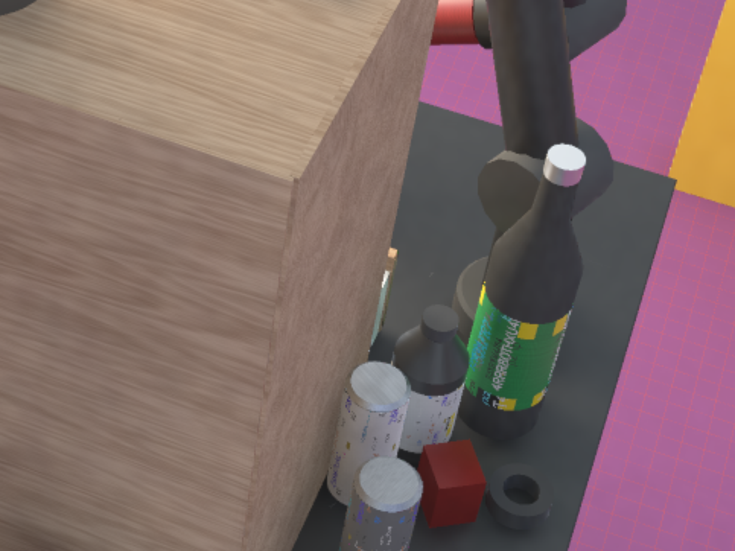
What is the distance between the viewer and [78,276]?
1120mm

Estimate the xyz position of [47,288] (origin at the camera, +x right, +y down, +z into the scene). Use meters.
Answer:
(-0.202, 0.008, 1.138)

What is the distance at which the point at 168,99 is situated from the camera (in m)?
1.042

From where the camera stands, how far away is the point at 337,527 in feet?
4.959

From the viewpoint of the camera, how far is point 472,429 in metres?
1.605

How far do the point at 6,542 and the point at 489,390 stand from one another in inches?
17.40

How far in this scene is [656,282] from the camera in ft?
9.127

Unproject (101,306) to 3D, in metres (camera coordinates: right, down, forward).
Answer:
(-0.167, 0.020, 1.133)

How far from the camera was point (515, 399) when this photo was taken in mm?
1563

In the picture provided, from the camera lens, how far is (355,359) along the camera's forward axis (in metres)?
1.487

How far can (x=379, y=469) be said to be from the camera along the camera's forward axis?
1.388m

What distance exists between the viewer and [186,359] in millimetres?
1139

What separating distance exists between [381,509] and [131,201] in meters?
0.404

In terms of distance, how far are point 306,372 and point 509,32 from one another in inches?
14.86

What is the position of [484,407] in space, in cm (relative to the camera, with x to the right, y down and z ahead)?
(10.1, 11.4, 157.8)
